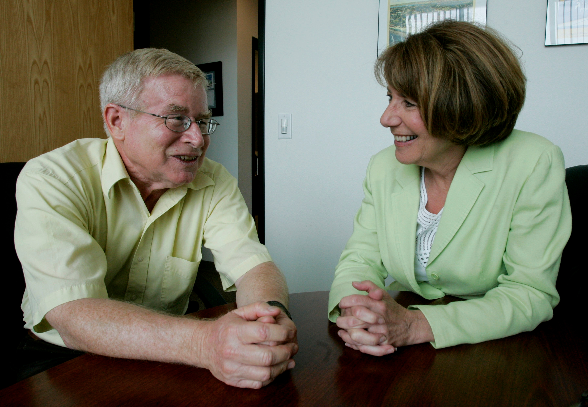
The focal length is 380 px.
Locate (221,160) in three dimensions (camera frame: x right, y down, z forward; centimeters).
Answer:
(-80, -47, 418)

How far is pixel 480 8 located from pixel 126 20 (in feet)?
6.33

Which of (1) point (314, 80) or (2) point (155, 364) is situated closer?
(2) point (155, 364)

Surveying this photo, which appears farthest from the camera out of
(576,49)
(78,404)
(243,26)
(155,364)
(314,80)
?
(243,26)

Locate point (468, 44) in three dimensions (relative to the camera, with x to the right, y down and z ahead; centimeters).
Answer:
(48, -44, 105)

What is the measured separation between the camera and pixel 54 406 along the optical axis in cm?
62

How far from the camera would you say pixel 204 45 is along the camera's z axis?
4195 millimetres

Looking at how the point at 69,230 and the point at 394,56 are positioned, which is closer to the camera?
the point at 69,230

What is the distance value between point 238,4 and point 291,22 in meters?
2.04

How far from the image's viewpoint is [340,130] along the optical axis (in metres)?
2.24

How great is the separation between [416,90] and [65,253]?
1.02 metres

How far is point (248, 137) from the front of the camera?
168 inches

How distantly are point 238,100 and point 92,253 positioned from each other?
11.0 ft

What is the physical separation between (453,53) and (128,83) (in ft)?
3.12

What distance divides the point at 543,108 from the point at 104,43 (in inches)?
90.4

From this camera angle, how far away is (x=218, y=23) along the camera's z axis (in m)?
4.10

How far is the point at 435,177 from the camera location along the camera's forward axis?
1279 millimetres

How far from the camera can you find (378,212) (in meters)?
1.29

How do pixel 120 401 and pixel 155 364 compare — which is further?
pixel 155 364

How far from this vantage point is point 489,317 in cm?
91

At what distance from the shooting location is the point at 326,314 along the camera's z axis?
104 centimetres

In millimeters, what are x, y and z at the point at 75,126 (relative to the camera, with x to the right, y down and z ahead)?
(-1128, -399, 1974)

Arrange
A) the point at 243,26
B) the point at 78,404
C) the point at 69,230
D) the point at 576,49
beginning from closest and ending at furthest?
the point at 78,404 < the point at 69,230 < the point at 576,49 < the point at 243,26
